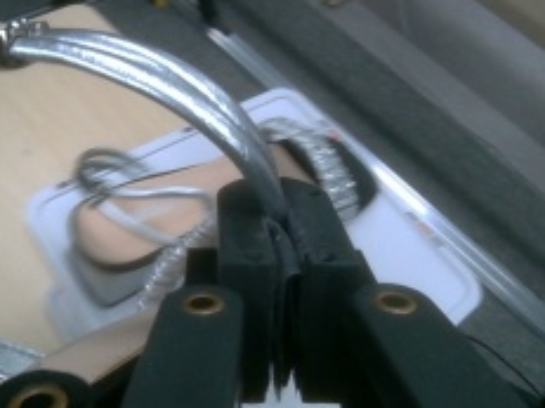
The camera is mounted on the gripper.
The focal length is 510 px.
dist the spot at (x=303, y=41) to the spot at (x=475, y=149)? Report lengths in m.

roughly 0.66 m

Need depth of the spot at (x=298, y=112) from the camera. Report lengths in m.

roughly 0.45 m

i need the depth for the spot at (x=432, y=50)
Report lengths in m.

roughly 1.92 m

